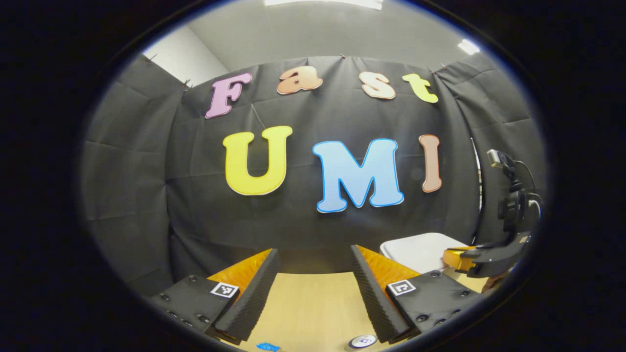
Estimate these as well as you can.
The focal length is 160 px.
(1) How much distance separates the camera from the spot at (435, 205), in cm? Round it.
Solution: 61 cm
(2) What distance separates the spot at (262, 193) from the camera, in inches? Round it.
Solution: 25 in
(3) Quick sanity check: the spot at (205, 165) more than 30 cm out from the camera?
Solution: Yes
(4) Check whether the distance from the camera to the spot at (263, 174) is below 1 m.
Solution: Yes
